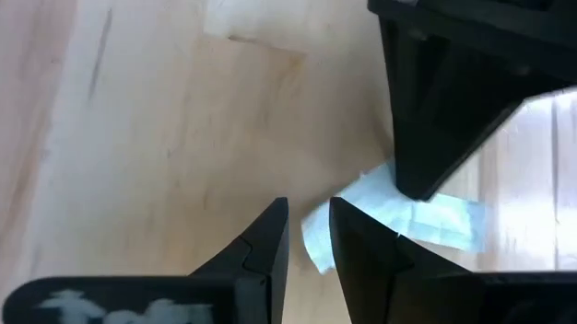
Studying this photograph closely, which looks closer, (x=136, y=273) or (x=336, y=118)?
(x=136, y=273)

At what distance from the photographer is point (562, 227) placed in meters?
0.135

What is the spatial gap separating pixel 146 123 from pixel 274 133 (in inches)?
1.74

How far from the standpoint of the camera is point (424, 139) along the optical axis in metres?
0.106

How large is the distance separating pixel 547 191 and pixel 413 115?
0.086 m

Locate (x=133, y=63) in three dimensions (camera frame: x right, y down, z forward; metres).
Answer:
(-0.053, -0.034, 0.102)

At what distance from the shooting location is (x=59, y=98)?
9.7 cm

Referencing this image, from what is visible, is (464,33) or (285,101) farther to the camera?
(285,101)

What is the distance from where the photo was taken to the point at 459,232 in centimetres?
12.5

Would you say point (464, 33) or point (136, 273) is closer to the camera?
point (464, 33)

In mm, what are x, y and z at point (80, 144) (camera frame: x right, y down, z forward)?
(-68, -6, 97)

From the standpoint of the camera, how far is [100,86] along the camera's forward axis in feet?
0.326

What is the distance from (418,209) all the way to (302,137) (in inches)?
2.23

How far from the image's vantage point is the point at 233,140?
0.352 feet

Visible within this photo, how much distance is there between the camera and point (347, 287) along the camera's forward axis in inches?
3.50

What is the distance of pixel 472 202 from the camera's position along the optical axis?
0.419 feet

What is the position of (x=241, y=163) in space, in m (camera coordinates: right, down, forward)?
(-0.017, 0.000, 0.107)

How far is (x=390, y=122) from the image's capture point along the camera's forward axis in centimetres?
12.2

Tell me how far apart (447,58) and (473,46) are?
0.033 ft

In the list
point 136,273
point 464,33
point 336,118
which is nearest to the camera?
point 464,33

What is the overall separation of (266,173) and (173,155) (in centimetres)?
3.3

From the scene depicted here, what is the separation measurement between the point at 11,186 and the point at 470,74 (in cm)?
14.2

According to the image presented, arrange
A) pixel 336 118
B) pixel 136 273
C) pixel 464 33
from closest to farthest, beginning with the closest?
pixel 464 33 < pixel 136 273 < pixel 336 118
